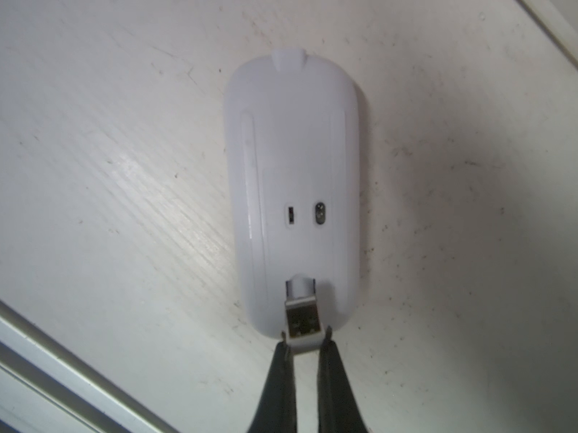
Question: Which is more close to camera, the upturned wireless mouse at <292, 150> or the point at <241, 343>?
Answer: The upturned wireless mouse at <292, 150>

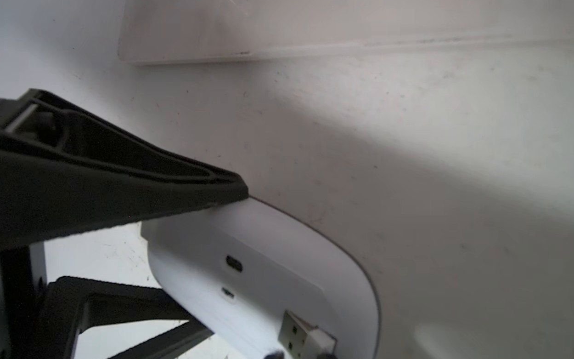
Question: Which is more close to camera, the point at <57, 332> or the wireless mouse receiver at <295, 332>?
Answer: The wireless mouse receiver at <295, 332>

